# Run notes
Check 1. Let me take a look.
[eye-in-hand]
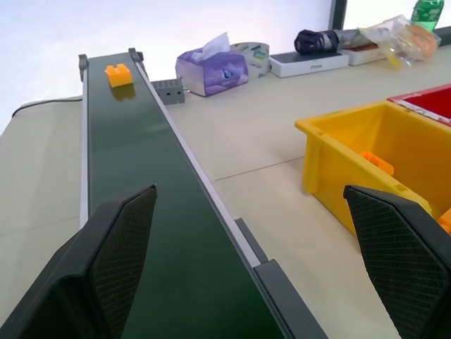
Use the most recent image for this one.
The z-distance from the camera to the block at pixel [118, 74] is 37.1 cm.
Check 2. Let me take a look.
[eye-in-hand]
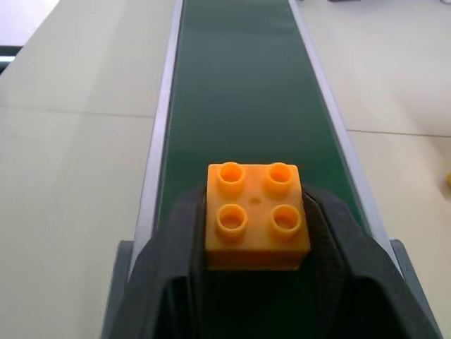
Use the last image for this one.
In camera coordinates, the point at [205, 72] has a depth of 15.2 cm.
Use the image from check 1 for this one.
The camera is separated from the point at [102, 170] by 21.6 cm.
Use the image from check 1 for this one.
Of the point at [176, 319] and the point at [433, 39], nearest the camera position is the point at [176, 319].
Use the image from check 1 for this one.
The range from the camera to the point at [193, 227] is 16.4 cm.
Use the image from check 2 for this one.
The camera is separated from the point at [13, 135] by 21.0 cm.
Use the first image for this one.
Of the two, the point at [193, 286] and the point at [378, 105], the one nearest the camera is the point at [193, 286].
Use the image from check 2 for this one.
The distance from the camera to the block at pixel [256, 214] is 8.5 cm.
